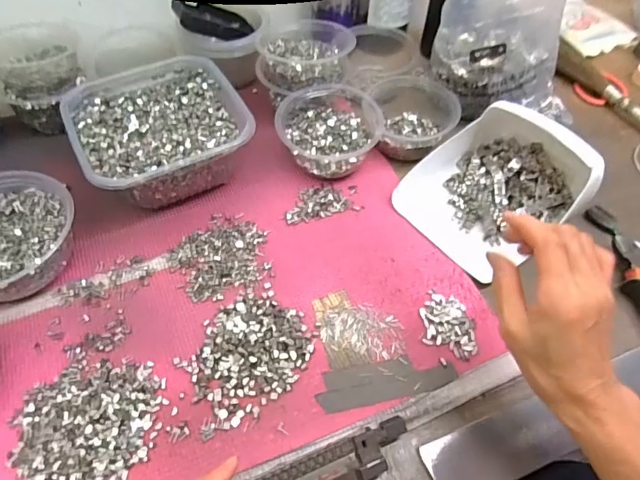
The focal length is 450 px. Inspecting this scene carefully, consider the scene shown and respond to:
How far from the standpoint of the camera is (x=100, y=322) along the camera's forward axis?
0.417 meters

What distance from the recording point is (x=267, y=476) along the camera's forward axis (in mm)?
337

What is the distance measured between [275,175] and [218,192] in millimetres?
69

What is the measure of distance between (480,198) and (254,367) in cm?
29.9

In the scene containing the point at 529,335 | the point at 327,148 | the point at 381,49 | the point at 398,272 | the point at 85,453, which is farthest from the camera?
the point at 381,49

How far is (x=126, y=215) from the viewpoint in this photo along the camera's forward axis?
19.51 inches

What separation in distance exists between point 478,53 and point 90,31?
46.5 centimetres

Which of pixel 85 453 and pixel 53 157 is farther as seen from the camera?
pixel 53 157

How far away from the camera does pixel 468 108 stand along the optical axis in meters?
0.569

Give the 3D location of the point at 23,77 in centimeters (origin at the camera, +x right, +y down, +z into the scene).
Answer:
(-32.8, -17.9, 49.8)

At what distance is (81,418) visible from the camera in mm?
358

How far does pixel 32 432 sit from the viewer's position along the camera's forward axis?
35.5 centimetres

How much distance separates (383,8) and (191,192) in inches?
15.39

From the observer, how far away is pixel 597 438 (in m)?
0.289

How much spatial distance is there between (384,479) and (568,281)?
20.8 cm

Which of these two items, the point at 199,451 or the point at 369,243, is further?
the point at 369,243

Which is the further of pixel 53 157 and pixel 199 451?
pixel 53 157

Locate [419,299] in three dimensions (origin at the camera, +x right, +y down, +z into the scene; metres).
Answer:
(0.096, 0.058, 0.437)

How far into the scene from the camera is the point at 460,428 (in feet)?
1.247

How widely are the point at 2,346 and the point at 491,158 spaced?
1.728ft

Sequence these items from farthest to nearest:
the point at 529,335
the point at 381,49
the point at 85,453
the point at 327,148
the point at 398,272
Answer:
the point at 381,49 → the point at 327,148 → the point at 398,272 → the point at 85,453 → the point at 529,335

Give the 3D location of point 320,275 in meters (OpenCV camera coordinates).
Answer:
(0.000, 0.036, 0.455)

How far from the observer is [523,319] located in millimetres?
310
